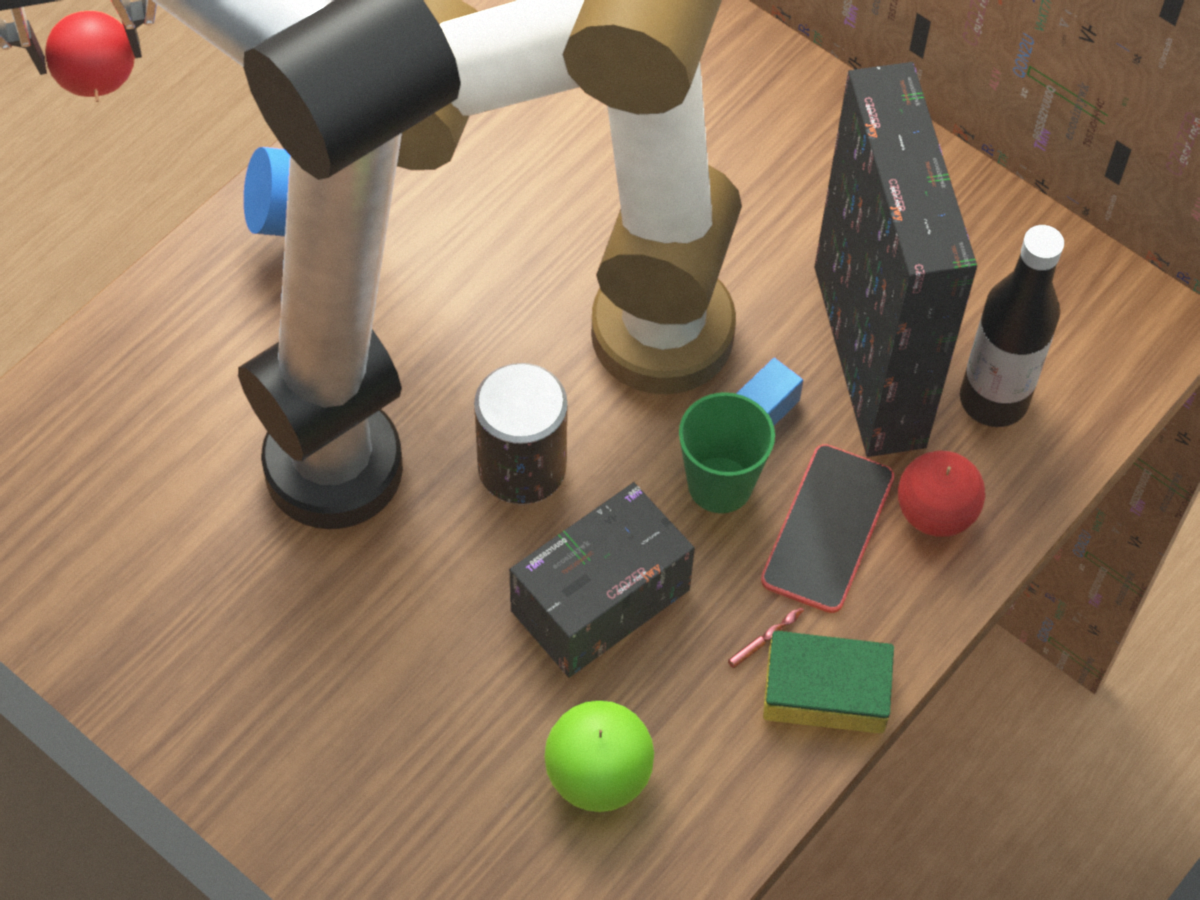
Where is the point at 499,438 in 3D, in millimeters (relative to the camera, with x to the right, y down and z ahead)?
(-79, -9, 1858)

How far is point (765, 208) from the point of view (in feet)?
6.900

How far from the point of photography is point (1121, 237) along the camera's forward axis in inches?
87.23

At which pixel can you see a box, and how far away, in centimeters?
(892, 259), 178.5 centimeters

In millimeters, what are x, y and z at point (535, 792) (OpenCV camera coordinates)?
(-50, 265, 1824)

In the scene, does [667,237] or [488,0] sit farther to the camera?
[488,0]

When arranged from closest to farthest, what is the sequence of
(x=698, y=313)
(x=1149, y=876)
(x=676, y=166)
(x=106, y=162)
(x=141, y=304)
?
(x=676, y=166) < (x=698, y=313) < (x=141, y=304) < (x=1149, y=876) < (x=106, y=162)

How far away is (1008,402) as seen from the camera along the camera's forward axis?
1.959m

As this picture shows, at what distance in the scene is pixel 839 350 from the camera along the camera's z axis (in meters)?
2.019

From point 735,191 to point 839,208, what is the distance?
0.093 meters

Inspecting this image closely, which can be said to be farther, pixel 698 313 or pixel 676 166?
pixel 698 313

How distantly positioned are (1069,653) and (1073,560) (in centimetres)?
19.8

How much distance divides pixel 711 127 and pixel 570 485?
1.293 ft

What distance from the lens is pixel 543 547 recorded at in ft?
6.049

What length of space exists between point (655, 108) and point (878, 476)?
42.7 cm

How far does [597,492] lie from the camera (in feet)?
6.419

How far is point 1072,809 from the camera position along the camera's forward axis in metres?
2.793

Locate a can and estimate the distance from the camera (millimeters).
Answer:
(521,433), 1856 millimeters

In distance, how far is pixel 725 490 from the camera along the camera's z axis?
1.900 meters
